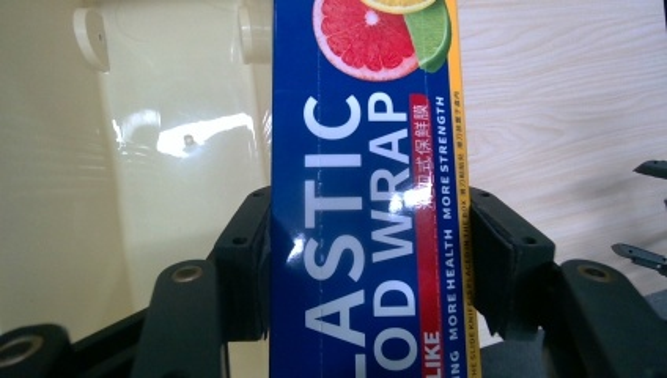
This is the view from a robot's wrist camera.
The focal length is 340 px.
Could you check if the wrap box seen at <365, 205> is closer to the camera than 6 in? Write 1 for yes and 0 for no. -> 1
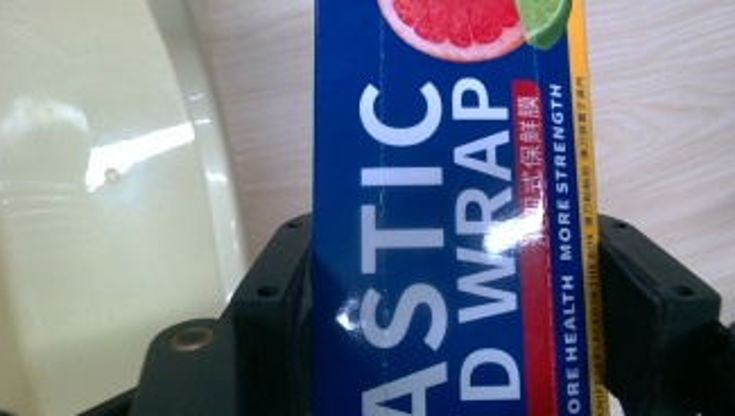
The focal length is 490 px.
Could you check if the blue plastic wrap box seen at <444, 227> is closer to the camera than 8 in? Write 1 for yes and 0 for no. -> 1
